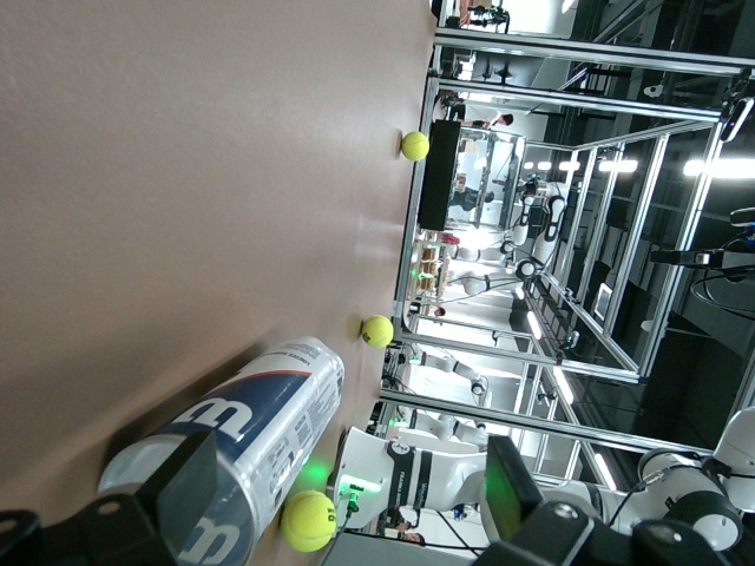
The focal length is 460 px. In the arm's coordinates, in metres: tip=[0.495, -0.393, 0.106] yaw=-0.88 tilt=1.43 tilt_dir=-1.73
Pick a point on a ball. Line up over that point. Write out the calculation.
Ball: pixel (308, 519)
Spot straight below the gripper: (69, 402)
Error right in the picture ≈ 0.036 m
Error up in the picture ≈ -0.414 m
Picture right, in the arm's axes = (cos(yaw), sin(yaw)) = (cos(-0.88), sin(-0.88)) = (0.637, -0.771)
Picture up, in the arm's axes = (-sin(yaw), cos(yaw)) = (0.771, 0.637)
Move = error right · picture right + error up · picture up = 0.036 · (0.637, -0.771) + (-0.414) · (0.771, 0.637) = (-0.296, -0.291) m
Goal = tip + move = (0.495, -0.393) + (-0.296, -0.291) = (0.199, -0.684) m
Distance to move = √((-0.296)² + (-0.291)²) = 0.415 m
Lined up before moving (within 0.02 m)? 0.415 ≥ 0.02, so no
